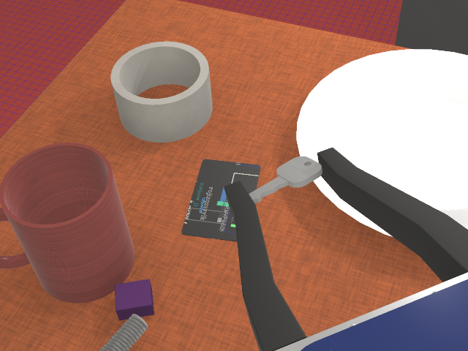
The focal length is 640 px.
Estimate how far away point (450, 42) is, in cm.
171.0
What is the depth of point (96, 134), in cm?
61.7
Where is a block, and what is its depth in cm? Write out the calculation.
Pixel: (134, 299)
Edge pixels: (115, 302), (152, 296)
Size in the image = √((152 - 115)² + (302 - 296)²) = 37 px
Real size ≈ 2.7 cm
Depth = focal length × real size / size in the image = 640 × 2.7 / 37 = 46.7 cm
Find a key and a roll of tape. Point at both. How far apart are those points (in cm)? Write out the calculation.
Key: pixel (290, 176), depth ≈ 33.9 cm
Roll of tape: pixel (159, 72), depth ≈ 64.9 cm
Gap in the image plane ≈ 14.8 cm
Depth gap = 64.9 - 33.9 = 31.0 cm
Distance = √(gap in the image plane² + depth gap²) = √(14.8² + 31.0²) = 34.4 cm
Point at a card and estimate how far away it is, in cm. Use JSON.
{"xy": [213, 200], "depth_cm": 55.5}
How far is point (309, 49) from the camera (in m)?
0.69
